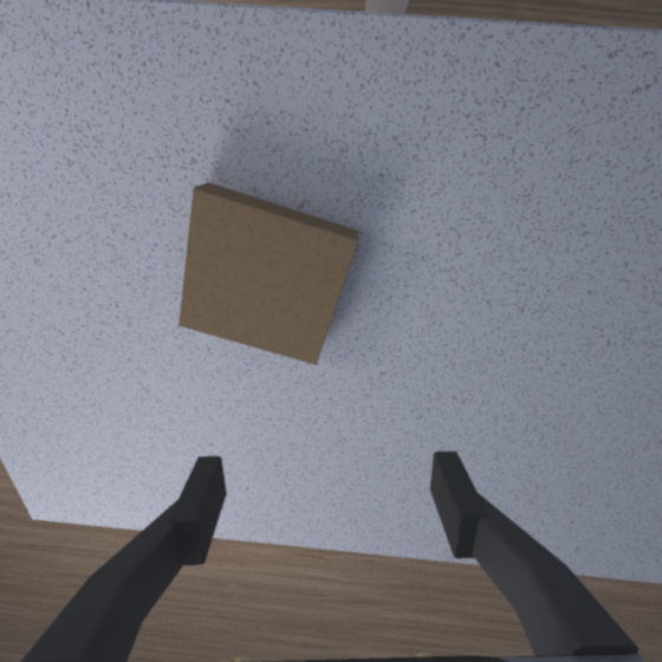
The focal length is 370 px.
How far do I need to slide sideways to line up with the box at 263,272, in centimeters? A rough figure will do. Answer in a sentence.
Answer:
Taken left-right from the claw, the box at 263,272 is located 5 cm to the left.
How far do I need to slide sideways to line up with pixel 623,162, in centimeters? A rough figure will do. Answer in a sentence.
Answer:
Taken left-right from the claw, pixel 623,162 is located 23 cm to the right.
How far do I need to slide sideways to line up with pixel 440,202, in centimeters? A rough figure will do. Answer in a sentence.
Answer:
Taken left-right from the claw, pixel 440,202 is located 9 cm to the right.
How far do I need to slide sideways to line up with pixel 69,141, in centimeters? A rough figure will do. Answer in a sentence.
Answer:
Taken left-right from the claw, pixel 69,141 is located 21 cm to the left.
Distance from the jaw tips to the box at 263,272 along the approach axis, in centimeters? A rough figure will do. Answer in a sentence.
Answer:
The forward offset of the box at 263,272 from the gripper's fingertips along the gripper's pointing direction is 20 cm.
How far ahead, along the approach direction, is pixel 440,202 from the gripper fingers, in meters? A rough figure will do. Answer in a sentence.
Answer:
Ignoring sideways offset, pixel 440,202 is ahead of the fingertips along the approach axis by 0.21 m.
